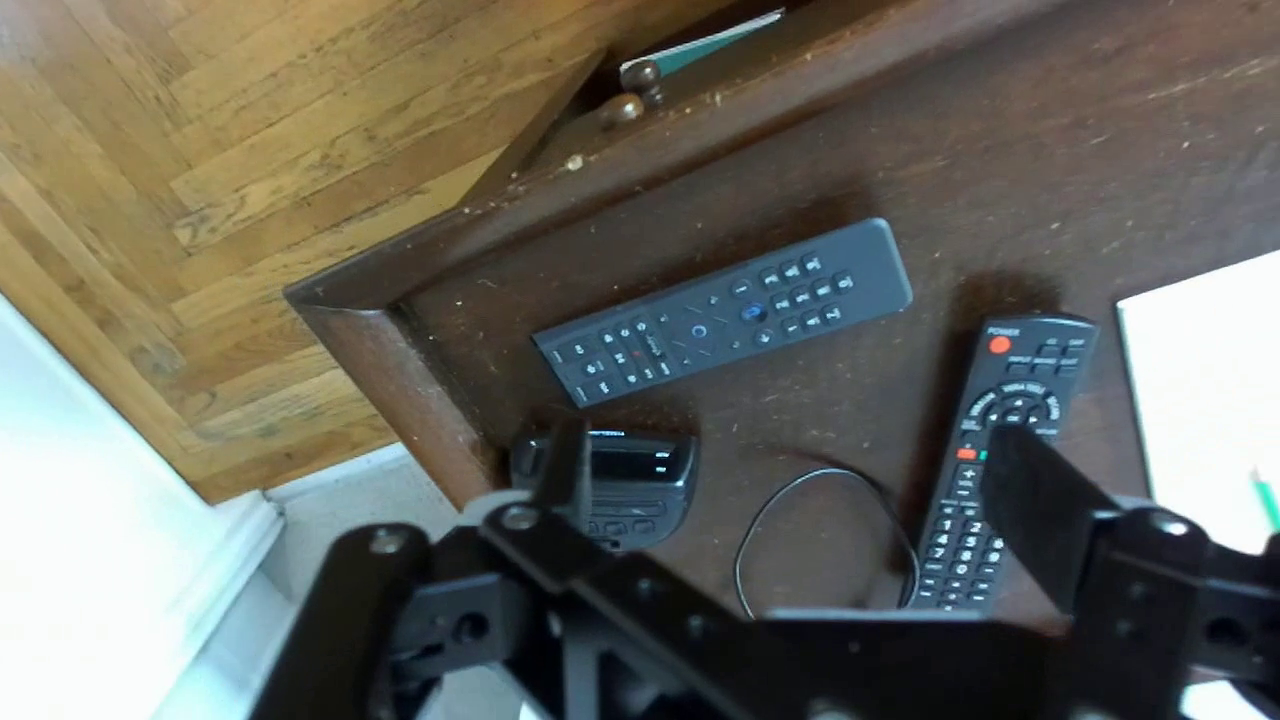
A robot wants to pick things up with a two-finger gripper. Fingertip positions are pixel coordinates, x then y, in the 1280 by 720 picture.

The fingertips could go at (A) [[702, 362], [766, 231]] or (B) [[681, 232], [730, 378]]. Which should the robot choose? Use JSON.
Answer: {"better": "B", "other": "finger_hits_object"}

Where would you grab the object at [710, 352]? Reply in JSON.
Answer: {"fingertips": [[698, 233], [763, 362]]}

